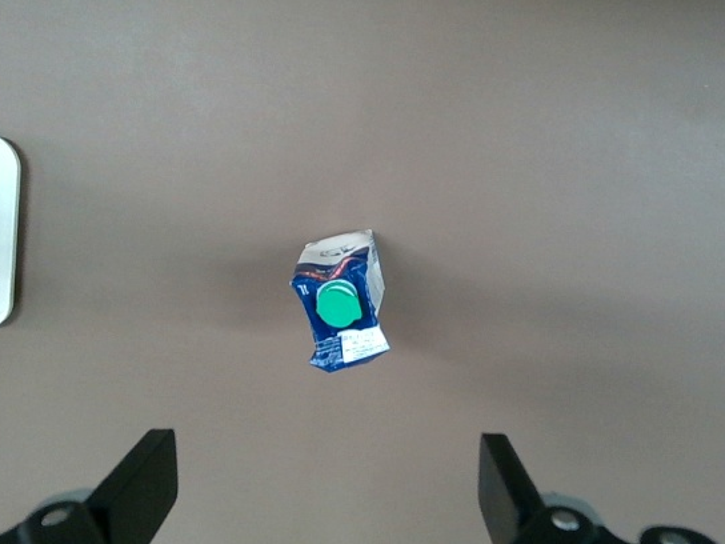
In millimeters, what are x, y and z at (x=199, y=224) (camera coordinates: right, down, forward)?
(-180, -52, 569)

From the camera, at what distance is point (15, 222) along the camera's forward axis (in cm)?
57.0

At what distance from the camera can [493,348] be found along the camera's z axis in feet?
1.917

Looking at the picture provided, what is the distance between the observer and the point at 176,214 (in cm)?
56.8

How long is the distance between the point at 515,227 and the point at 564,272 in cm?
7.5

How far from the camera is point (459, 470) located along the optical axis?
616 mm

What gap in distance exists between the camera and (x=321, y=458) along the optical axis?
0.620 meters

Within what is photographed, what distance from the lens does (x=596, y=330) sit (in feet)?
1.888

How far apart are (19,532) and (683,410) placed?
663mm

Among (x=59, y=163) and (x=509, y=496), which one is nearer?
(x=509, y=496)

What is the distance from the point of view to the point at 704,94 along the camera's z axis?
1.711ft

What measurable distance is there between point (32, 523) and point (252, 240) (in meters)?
0.476

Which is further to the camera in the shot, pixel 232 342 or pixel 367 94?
pixel 232 342

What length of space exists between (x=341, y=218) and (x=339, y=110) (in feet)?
0.374

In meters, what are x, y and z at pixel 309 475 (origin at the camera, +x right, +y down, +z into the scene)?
(-0.063, 0.244, 0.625)

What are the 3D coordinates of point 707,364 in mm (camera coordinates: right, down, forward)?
(390, 105, 579)

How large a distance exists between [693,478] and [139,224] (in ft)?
2.314

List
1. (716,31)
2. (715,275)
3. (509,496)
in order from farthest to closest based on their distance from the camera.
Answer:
(715,275) → (716,31) → (509,496)

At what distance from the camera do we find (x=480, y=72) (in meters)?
0.526

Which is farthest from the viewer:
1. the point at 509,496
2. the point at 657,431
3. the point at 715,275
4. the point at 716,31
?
the point at 657,431

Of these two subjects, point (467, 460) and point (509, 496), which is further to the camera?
point (467, 460)

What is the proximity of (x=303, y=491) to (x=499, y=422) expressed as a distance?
25.0 cm

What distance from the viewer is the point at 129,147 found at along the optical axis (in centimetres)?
55.5
